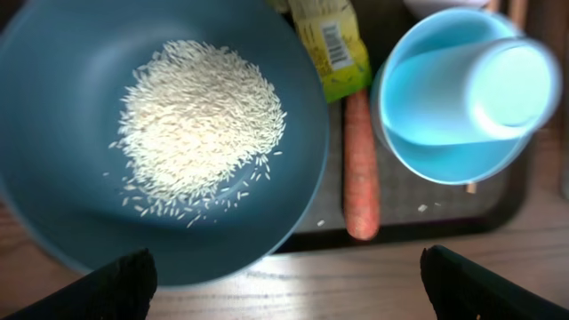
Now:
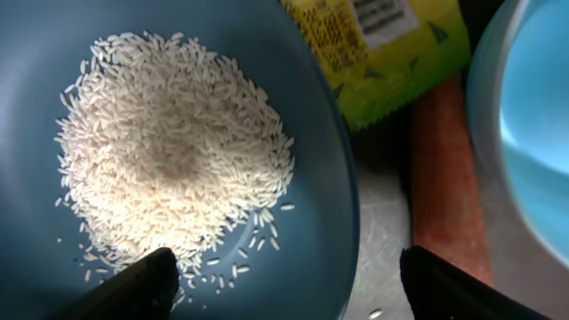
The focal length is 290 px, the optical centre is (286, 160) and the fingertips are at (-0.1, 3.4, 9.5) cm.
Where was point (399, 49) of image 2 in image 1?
[345, 72]
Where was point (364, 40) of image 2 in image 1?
[331, 66]
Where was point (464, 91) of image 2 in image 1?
[369, 95]
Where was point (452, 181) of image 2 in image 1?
[362, 137]
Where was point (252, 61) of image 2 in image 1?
[268, 69]
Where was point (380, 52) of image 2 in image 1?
[337, 72]
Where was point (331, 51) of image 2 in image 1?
[319, 67]
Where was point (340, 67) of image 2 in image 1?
[322, 75]
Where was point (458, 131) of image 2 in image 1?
[366, 114]
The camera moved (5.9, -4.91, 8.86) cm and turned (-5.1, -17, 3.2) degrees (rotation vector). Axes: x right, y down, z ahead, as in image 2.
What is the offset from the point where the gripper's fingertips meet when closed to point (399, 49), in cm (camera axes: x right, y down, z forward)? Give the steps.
Match in image 1: (345, 72)
Lens distortion: small
With the camera's turn undone = (345, 72) rotated by (5.1, 17, -3.2) degrees = (441, 24)
Shift in x = 441 - 399 = 42 px
Pixels from centre = 441 - 286 = 155 px
Depth = (focal length * move right - pixels from centre * move ahead) / shift = (290 * 5.9 - 155 * 8.86) / 42 = (1711 - 1373.3) / 42 = 337.7 / 42 = 8.0 cm
Right of the camera = (x - centre x) * depth / focal length = (399 - 286) * 8.0 / 290 = 3.1 cm
Down from the camera = (y - centre y) * depth / focal length = (49 - 160) * 8.0 / 290 = -3.1 cm
Offset = (right, down, depth) - fingertips = (3.1, -3.1, 8.0) - (-0.1, 3.4, 9.5) = (3.2, -6.5, -1.5) cm
If I closed now, would that point be between the fingertips? no
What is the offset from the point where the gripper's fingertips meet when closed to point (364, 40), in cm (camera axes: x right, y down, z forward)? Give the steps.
Match in image 1: (331, 66)
Lens distortion: small
With the camera's turn undone = (331, 66) rotated by (5.1, 17, -3.2) degrees = (423, 20)
Shift in x = 423 - 364 = 59 px
Pixels from centre = 423 - 286 = 137 px
Depth = (focal length * move right - pixels from centre * move ahead) / shift = (290 * 5.9 - 137 * 8.86) / 59 = (1711 - 1213.82) / 59 = 497.18 / 59 = 8.4 cm
Right of the camera = (x - centre x) * depth / focal length = (364 - 286) * 8.4 / 290 = 2.3 cm
Down from the camera = (y - centre y) * depth / focal length = (40 - 160) * 8.4 / 290 = -3.5 cm
Offset = (right, down, depth) - fingertips = (2.3, -3.5, 8.4) - (-0.1, 3.4, 9.5) = (2.4, -6.9, -1.1) cm
If I closed now, would that point be between the fingertips? no
